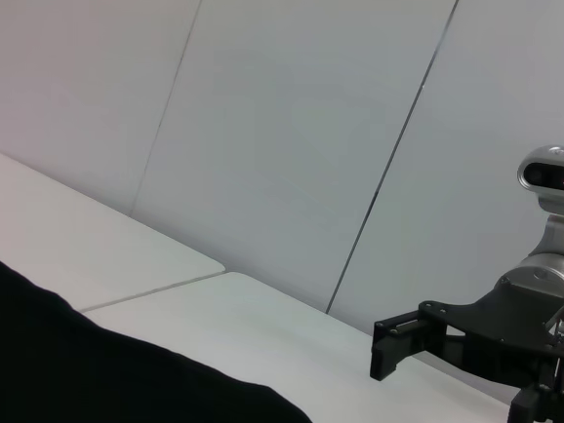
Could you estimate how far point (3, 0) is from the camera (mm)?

About 1044 mm.

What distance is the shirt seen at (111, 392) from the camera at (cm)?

Roughly 46.6 cm from the viewpoint.

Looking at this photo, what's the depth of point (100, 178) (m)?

The depth is 1.021 m.

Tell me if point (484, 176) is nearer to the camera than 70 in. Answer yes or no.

yes

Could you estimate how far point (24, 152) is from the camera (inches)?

It's 41.7 in away.

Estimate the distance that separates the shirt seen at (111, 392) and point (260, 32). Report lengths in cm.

Approximately 62.9 cm.

